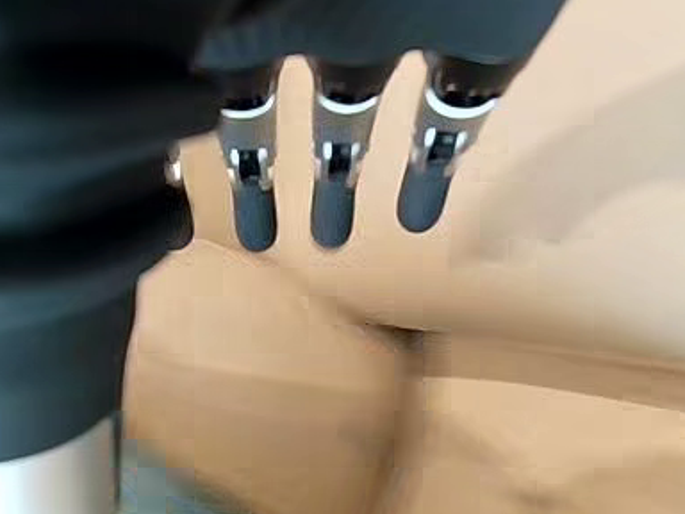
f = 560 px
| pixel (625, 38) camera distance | 23 cm |
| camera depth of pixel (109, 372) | 6 cm |
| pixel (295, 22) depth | 8 cm |
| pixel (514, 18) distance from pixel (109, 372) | 7 cm |
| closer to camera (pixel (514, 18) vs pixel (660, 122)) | pixel (514, 18) |
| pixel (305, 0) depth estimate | 8 cm |
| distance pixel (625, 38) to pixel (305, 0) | 18 cm |
